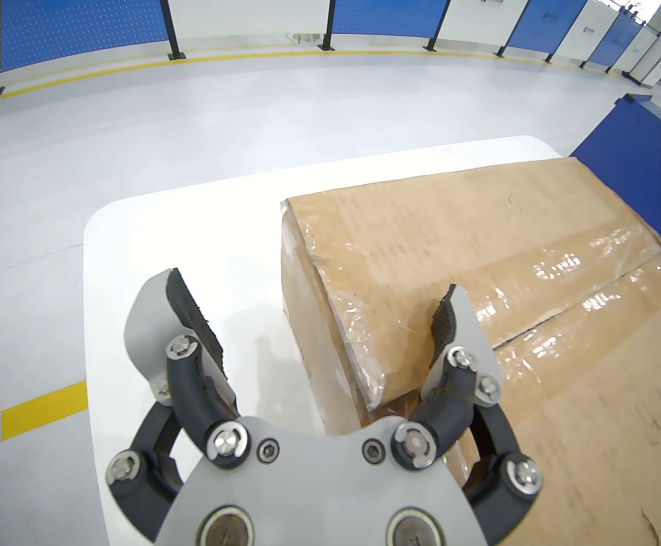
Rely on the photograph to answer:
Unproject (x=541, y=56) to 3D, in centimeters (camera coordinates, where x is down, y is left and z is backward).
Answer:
(-349.7, -349.0, -343.7)

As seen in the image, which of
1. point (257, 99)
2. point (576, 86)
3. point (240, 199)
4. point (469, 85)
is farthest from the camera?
point (576, 86)

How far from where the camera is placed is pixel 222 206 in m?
0.34

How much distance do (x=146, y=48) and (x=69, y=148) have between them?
1.23 metres

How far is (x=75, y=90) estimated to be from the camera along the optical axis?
1545 millimetres

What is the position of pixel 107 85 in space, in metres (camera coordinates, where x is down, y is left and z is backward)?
(-1.380, 1.527, -1.610)

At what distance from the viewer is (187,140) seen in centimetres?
139.6

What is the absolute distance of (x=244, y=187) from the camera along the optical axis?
36.1cm

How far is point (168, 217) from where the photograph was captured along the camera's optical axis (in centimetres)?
31.7

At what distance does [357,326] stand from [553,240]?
0.526 feet

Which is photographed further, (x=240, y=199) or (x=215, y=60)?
(x=215, y=60)

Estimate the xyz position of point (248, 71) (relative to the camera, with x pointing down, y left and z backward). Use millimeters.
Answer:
(-1669, 583, -1917)

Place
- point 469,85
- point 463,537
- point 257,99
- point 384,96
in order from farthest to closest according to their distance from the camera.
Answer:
point 469,85 → point 384,96 → point 257,99 → point 463,537

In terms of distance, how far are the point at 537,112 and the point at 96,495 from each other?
406.8 cm

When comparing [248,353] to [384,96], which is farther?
[384,96]

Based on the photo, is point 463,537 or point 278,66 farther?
point 278,66

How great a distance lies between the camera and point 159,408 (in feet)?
0.26

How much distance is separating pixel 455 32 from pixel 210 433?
444.9 centimetres

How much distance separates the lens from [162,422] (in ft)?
0.25

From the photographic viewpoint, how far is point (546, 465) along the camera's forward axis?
0.306ft

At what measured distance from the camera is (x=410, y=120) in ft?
6.10

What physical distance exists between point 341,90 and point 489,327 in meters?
2.40

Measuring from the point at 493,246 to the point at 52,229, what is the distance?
1.57 meters
